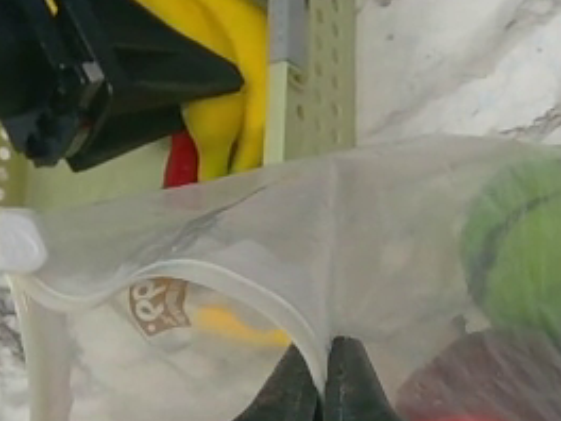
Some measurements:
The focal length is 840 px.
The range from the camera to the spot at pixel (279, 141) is 0.363m.
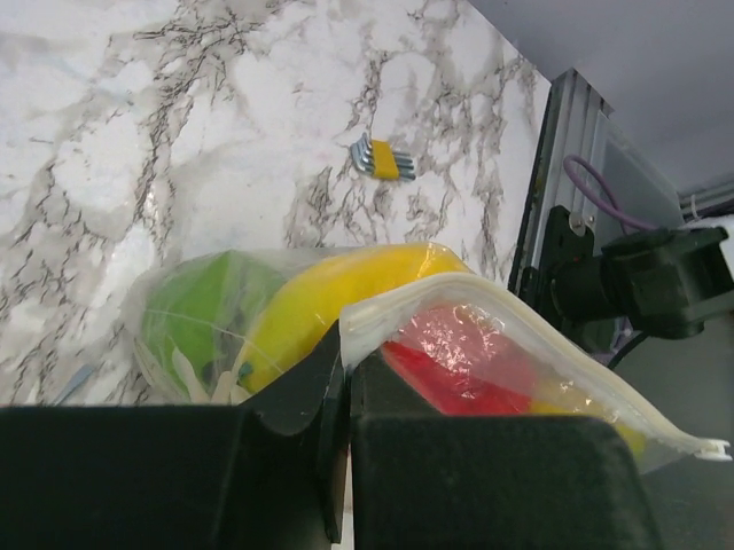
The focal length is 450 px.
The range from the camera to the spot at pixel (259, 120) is 0.330m.
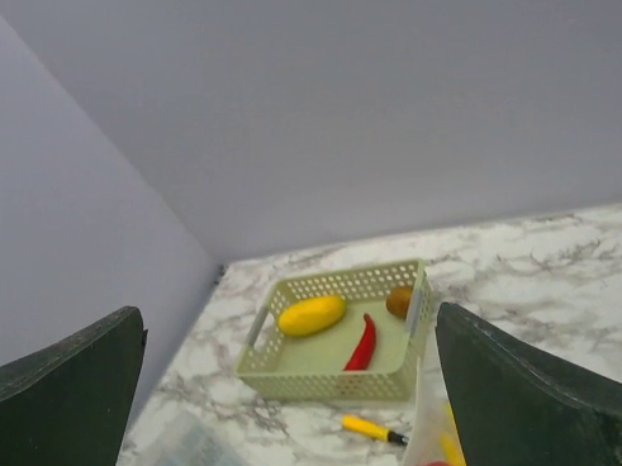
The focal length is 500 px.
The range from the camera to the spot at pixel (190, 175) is 1.067m.
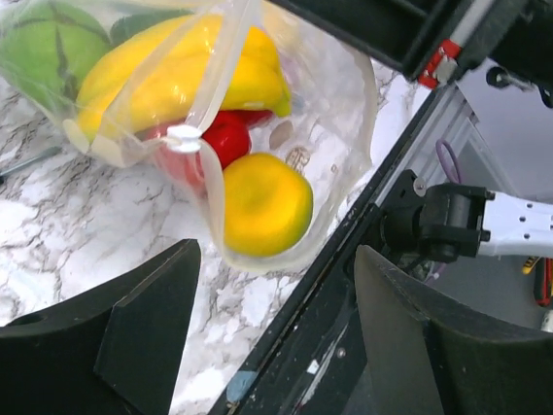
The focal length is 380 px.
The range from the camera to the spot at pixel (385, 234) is 0.519m.
